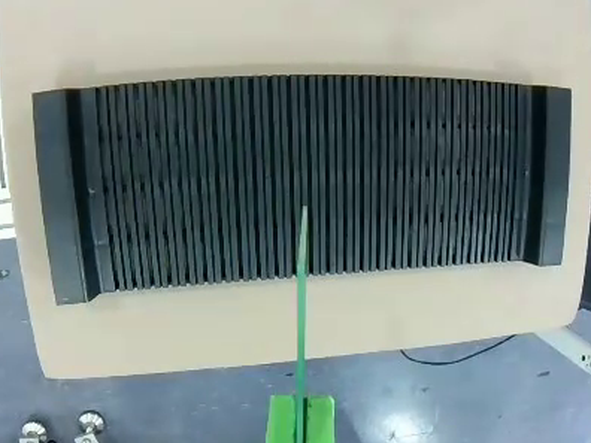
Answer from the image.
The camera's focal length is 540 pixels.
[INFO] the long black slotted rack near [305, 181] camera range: 46.4 centimetres.
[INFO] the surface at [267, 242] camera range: 46.7 centimetres.
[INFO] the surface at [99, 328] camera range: 47.5 centimetres.
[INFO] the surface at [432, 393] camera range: 164.5 centimetres.
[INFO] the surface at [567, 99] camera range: 46.5 centimetres.
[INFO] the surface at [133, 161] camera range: 43.1 centimetres.
